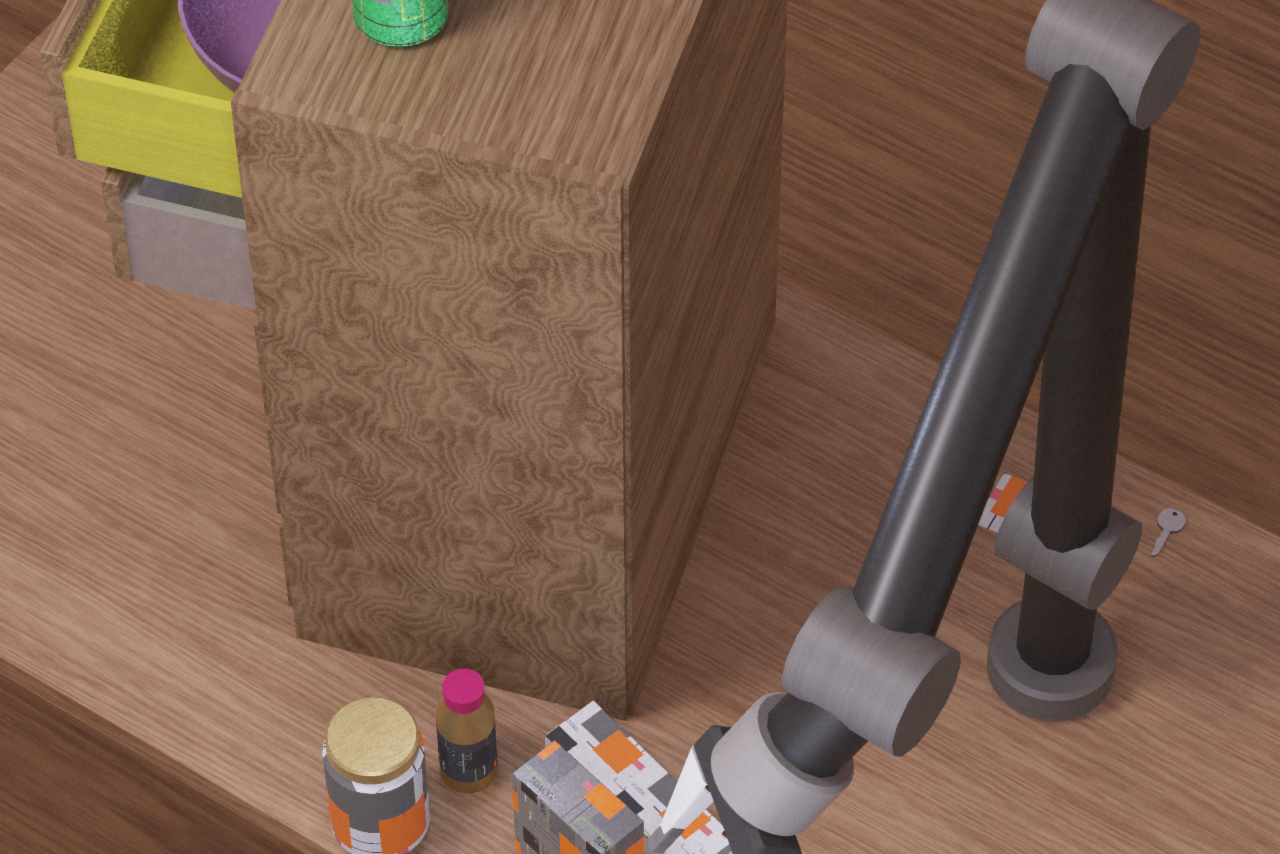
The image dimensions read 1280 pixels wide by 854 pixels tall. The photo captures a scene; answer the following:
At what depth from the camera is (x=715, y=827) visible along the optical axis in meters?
2.909

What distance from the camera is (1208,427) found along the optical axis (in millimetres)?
4240

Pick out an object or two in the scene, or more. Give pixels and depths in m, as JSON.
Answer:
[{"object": "bottle", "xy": [466, 733], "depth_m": 2.911}, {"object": "key", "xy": [1168, 527], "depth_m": 3.112}]

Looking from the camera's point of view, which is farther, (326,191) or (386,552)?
(386,552)

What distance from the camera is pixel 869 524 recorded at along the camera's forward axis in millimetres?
3119

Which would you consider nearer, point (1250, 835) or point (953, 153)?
point (1250, 835)

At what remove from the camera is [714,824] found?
2.911 metres

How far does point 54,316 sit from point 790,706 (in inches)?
40.60

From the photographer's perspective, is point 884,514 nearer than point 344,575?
Yes

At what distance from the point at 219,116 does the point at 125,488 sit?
23.11 inches

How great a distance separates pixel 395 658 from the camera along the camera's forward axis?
303.8 cm

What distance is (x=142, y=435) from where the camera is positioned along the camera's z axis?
10.408ft

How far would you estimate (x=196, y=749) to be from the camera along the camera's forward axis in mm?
2997

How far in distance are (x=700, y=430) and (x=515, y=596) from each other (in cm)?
20.0

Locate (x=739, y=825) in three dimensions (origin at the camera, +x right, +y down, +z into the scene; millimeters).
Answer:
(60, 240, 2449)

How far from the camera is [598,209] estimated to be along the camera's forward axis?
255.2cm

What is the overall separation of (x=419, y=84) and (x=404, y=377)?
25.0 cm

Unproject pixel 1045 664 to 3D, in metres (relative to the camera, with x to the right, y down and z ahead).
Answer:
(0.297, 0.174, 2.984)
